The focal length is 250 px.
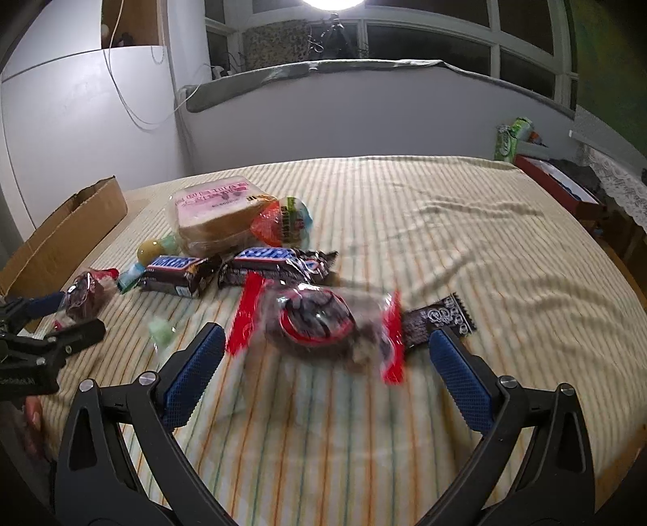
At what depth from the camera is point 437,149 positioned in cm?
70.7

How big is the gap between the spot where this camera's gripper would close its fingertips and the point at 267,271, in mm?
50

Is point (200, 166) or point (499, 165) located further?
point (200, 166)

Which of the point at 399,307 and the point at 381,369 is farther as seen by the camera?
the point at 399,307

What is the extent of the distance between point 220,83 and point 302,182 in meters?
0.61

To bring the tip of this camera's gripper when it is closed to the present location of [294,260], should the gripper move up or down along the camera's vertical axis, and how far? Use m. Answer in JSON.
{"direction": "up", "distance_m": 0.034}

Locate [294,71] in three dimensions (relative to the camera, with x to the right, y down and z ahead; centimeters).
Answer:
(-8.8, -53.4, 57.0)

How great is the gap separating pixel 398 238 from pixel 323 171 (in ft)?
0.53

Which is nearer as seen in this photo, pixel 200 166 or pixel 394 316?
pixel 394 316

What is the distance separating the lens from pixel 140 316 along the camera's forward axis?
0.465 feet

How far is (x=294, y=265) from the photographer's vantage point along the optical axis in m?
0.15

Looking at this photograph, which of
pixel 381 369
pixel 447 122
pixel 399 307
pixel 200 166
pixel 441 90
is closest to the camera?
pixel 381 369

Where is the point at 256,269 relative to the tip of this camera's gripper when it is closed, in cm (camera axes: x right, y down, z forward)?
(-4.4, -2.8, 2.3)

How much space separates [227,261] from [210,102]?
73.3 cm

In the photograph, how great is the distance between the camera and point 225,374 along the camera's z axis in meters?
0.11

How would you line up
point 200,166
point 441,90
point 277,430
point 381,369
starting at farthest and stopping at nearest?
1. point 200,166
2. point 441,90
3. point 381,369
4. point 277,430

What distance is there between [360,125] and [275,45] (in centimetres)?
88.1

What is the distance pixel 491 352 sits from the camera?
0.345 ft

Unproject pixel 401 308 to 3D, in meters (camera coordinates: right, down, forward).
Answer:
(0.044, 0.029, 0.135)

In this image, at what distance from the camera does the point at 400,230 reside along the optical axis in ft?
0.65

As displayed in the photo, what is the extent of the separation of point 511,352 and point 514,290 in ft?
0.16

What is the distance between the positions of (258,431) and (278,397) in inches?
0.78

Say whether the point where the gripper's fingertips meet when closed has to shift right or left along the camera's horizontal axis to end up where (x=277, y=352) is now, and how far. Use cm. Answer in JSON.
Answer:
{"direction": "left", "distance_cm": 2.6}

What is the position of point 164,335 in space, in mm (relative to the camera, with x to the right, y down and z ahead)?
(-102, 50, 128)

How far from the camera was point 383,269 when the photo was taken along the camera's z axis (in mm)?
164

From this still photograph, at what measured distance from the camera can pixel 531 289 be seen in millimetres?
129

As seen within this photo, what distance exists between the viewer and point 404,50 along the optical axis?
100.4 centimetres
